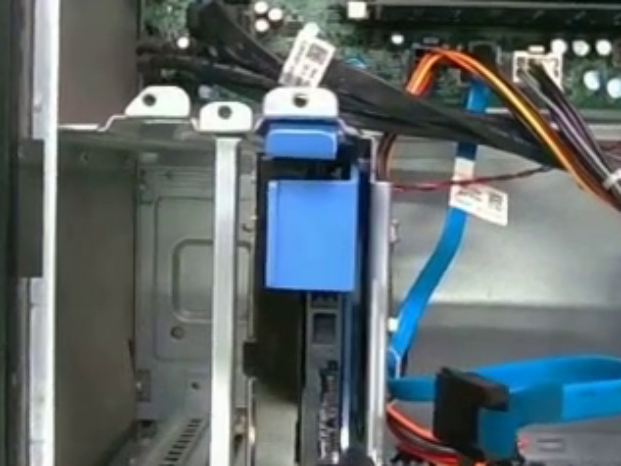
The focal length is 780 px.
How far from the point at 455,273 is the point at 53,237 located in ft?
0.677

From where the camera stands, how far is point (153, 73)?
318 millimetres

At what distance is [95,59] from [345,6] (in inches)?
4.36

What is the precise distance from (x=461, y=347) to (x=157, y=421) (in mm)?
137

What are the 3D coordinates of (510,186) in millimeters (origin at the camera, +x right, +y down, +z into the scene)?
(88, -20, 341)

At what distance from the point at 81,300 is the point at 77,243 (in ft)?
0.062

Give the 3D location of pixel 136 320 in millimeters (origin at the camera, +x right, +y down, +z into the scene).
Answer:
(-76, 38, 343)

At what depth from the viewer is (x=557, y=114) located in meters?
0.272

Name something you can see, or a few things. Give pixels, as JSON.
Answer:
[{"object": "flat blue data cable", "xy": [539, 386]}]

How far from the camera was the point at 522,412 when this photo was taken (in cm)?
18.8

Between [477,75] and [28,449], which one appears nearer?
[28,449]

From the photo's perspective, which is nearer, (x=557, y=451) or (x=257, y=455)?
(x=257, y=455)

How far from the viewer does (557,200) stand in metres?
0.340

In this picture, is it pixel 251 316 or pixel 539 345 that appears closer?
pixel 251 316

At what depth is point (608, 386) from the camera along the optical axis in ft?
0.642

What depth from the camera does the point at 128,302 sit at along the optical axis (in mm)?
327

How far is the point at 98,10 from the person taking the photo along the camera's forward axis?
0.264 metres

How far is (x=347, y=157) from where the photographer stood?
194 mm
